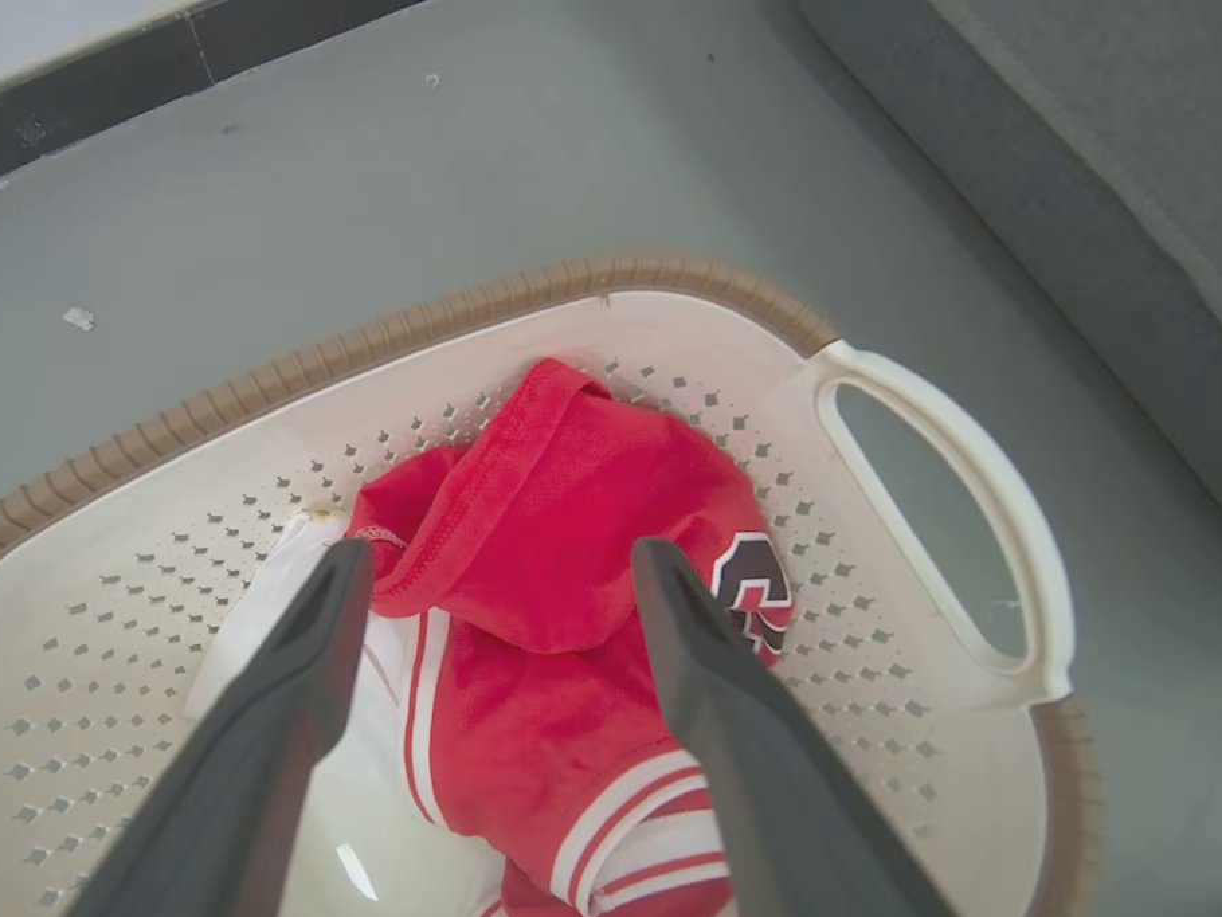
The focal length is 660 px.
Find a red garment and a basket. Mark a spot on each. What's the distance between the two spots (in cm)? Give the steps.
Red garment: at (551, 769), depth: about 22.1 cm
Basket: at (43, 633), depth: about 21.8 cm
Gap across the image: about 17.9 cm
Depth gap = 22.1 - 21.8 = 0.3 cm
Distance = sqrt(gap across the image^2 + depth gap^2) = sqrt(17.9^2 + 0.3^2) = 17.9 cm
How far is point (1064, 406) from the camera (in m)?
0.387
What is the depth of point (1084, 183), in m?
0.275
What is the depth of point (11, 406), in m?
0.348
